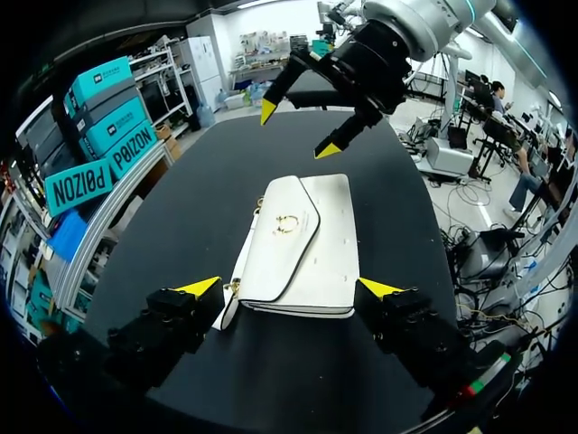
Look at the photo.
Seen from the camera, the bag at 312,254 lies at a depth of 20 centimeters.
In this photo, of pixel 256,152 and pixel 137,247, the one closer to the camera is pixel 137,247.
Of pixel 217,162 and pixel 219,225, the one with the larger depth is pixel 217,162.
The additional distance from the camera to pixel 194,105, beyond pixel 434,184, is 178 centimeters.
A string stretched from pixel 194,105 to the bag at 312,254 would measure 419 centimeters.
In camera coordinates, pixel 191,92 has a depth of 296 centimeters.
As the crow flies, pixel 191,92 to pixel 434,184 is 433 centimeters.
